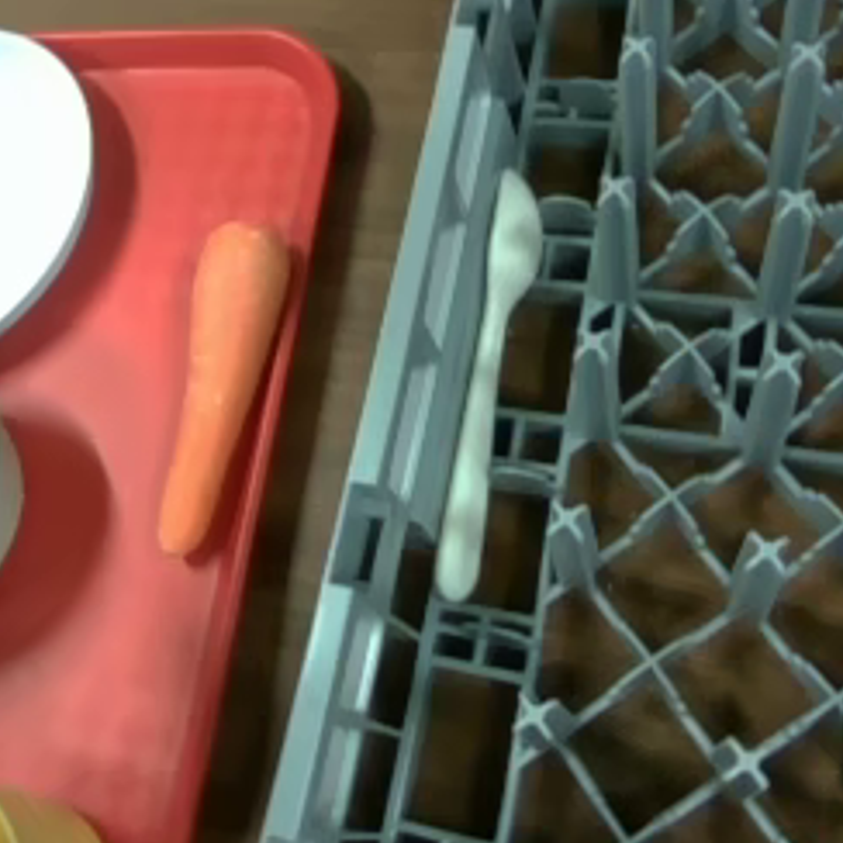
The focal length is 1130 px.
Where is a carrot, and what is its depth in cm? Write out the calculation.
Location: (240, 285)
Opposite edges: (173, 554), (255, 225)
Size in the image = √((255 − 173)² + (554 − 225)²) = 339 px
True size ≈ 12.8 cm
Distance = focal length × true size / size in the image = 1130 × 12.8 / 339 = 42.7 cm
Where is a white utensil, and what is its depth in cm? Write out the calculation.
Location: (516, 229)
Opposite edges: (456, 600), (525, 184)
Size in the image = √((525 − 456)² + (600 − 184)²) = 422 px
True size ≈ 15.0 cm
Distance = focal length × true size / size in the image = 1130 × 15.0 / 422 = 40.2 cm
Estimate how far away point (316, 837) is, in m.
0.30
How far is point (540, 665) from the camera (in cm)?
36.8
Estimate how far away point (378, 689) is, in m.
0.35
